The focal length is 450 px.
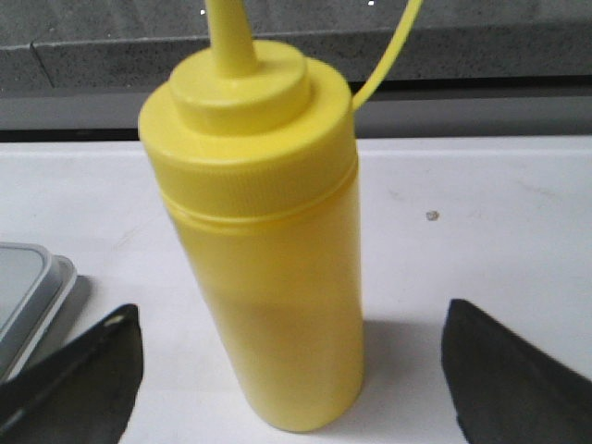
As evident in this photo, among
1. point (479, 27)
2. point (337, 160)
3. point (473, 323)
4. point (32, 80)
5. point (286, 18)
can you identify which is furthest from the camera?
point (32, 80)

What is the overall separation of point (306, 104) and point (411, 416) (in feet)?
0.55

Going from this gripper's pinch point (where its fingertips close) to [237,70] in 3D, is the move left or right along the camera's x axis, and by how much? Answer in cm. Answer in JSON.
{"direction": "left", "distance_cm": 1.7}

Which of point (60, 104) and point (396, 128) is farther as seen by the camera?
point (60, 104)

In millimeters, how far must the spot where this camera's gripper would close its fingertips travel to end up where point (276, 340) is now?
54

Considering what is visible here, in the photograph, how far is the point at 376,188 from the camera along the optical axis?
34.2 centimetres

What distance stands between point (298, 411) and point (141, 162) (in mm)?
272

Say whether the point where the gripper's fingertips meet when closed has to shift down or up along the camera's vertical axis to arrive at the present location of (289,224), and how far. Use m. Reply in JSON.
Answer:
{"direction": "up", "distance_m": 0.028}

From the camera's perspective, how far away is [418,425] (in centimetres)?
21.6

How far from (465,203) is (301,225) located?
0.23m

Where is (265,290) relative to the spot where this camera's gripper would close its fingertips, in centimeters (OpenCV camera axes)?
(-1.2, -0.7, 2.9)

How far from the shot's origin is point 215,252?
0.13 m

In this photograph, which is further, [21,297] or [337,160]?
[21,297]

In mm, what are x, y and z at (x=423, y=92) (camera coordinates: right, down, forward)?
(103, -94, 364)

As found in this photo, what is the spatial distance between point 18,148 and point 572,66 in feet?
1.54

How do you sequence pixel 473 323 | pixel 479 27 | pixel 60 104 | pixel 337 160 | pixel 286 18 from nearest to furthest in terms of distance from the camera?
pixel 473 323, pixel 337 160, pixel 479 27, pixel 286 18, pixel 60 104

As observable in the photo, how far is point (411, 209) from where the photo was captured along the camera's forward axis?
1.057 feet

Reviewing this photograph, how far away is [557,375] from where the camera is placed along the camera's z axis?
8.4 cm

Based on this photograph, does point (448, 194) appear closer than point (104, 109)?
Yes

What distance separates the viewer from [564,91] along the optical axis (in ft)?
1.14

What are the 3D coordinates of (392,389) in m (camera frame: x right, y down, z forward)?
(0.050, 0.090, 0.230)

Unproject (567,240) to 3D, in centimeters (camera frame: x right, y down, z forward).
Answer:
(17.1, 1.8, 28.7)

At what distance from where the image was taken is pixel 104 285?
0.30m

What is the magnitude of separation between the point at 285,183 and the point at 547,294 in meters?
0.21

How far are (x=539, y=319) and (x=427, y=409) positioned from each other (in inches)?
3.28

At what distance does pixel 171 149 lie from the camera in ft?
0.38

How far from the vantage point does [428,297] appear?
267 mm
